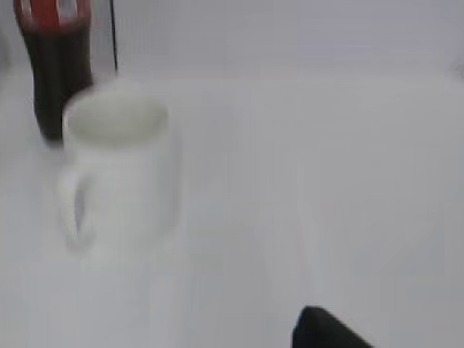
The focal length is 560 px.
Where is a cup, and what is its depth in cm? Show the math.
Position in the image: (120, 182)
Endpoints: (119, 82), (119, 250)
Apparent size = 250 − 82 = 168 px
Actual size ≈ 12.8 cm
Depth = focal length × actual size ÷ apparent size = 560 × 12.8 ÷ 168 = 42.7 cm
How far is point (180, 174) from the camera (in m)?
0.49
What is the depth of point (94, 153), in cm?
37.6
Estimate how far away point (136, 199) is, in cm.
40.2
